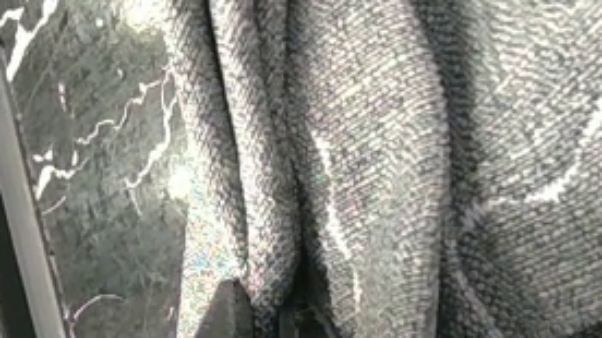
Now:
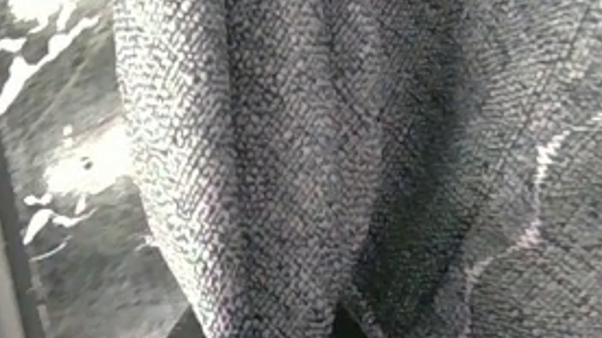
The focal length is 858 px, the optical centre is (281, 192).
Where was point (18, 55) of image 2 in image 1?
[20, 23]
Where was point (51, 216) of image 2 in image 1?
[53, 172]
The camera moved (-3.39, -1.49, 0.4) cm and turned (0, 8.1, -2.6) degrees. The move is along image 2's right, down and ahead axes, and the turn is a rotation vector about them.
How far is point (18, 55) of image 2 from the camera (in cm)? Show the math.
Same point in image 1: (20, 23)
Lens distortion: small
Corrected for the turn = (20, 23) rotated by (0, -8.1, 2.6) degrees = (-111, -1)
Disparity in x = -111 - 18 = -129 px
Pixels from centre = -111 - 281 = -392 px
Depth = (focal length × move right - pixels from centre × move ahead) / disparity = (858 × (-3.39) - (-392) × 0.4) / (-129) = (-2908.62 - (-156.8)) / (-129) = -2751.82 / (-129) = 21.3 cm
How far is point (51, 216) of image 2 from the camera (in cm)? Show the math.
Same point in image 1: (53, 172)
Lens distortion: small
Corrected for the turn = (53, 172) rotated by (0, -8.1, 2.6) degrees = (-82, 157)
Disparity in x = -82 - 51 = -133 px
Pixels from centre = -82 - 281 = -363 px
Depth = (focal length × move right - pixels from centre × move ahead) / disparity = (858 × (-3.39) - (-363) × 0.4) / (-133) = (-2908.62 - (-145.2)) / (-133) = -2763.42 / (-133) = 20.8 cm
